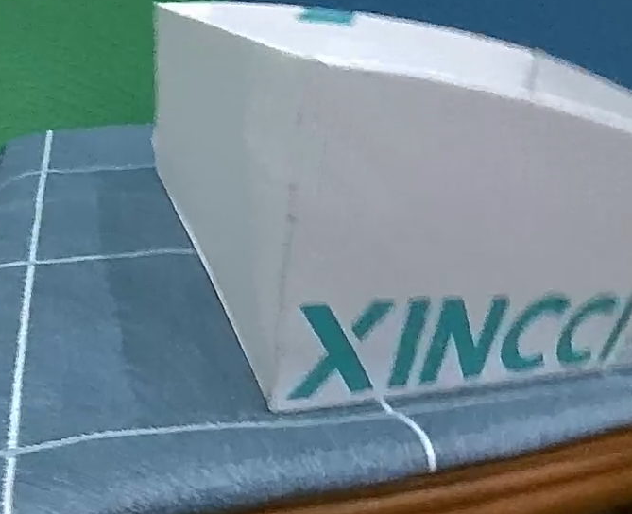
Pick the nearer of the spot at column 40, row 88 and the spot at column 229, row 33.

spot at column 229, row 33

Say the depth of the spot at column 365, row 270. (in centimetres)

17.5

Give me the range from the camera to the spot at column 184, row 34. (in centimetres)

25.2

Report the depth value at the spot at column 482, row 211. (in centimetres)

17.8

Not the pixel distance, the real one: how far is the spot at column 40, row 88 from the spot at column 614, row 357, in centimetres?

49.4

